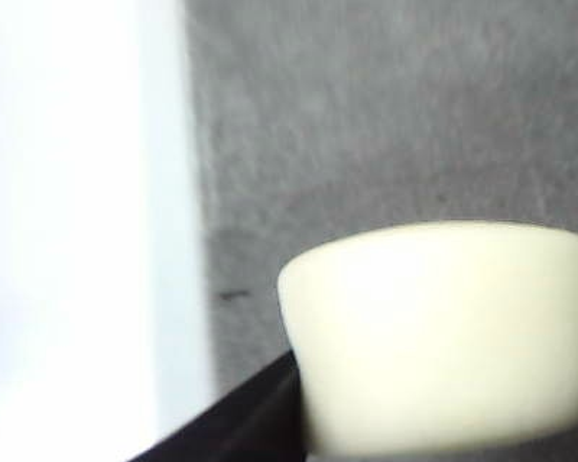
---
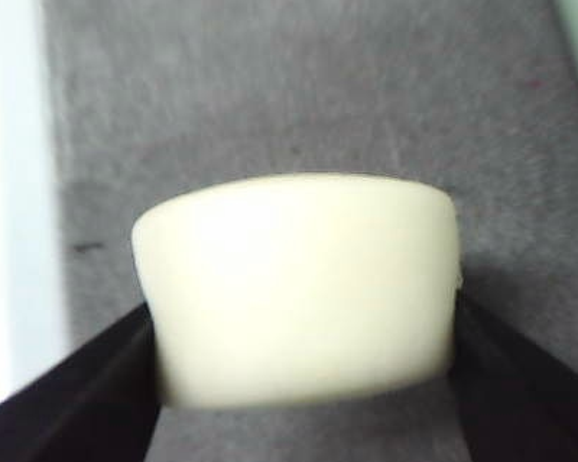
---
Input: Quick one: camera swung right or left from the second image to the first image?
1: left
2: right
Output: 1: left
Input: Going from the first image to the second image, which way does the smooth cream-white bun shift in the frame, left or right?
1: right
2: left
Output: 2: left
